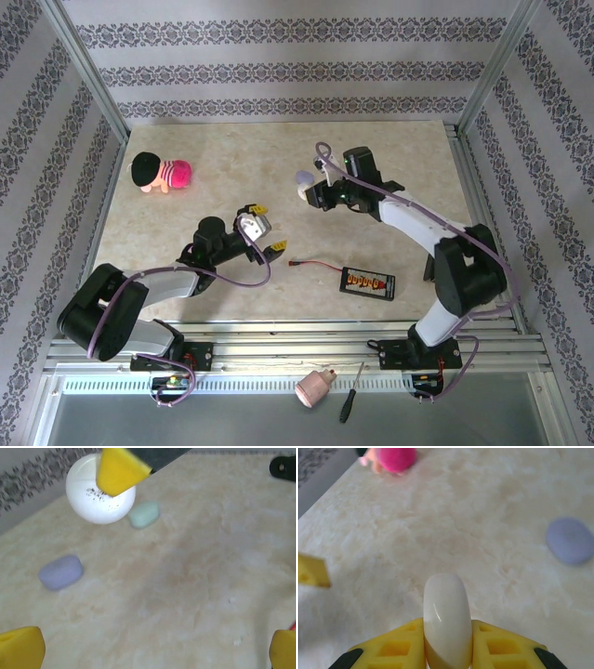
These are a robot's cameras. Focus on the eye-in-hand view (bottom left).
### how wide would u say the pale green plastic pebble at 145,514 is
Maybe 5.8cm.

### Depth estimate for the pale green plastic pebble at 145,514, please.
About 40.6cm from the camera.

